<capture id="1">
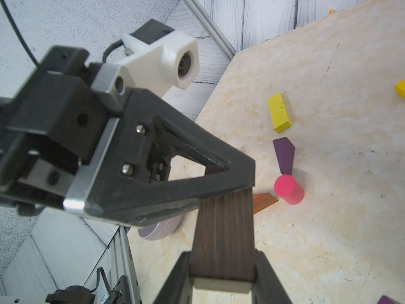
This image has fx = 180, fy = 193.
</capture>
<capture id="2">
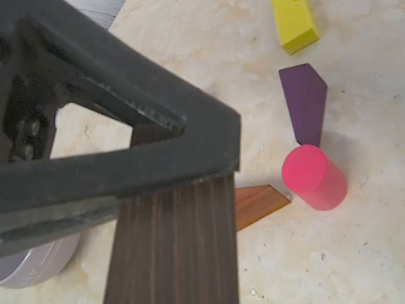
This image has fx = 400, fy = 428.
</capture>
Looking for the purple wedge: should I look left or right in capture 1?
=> right
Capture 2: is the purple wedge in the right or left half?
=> right
